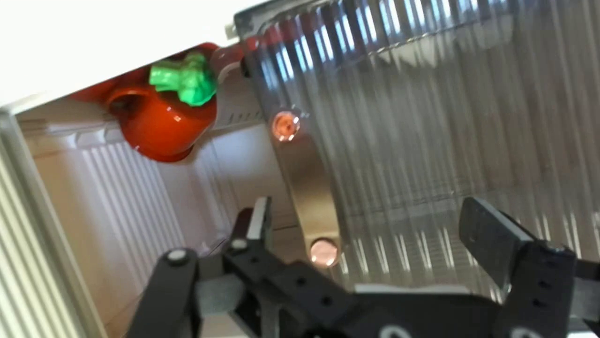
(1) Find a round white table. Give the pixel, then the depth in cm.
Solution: No round white table in this image.
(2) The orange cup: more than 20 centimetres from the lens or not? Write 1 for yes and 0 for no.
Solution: 1
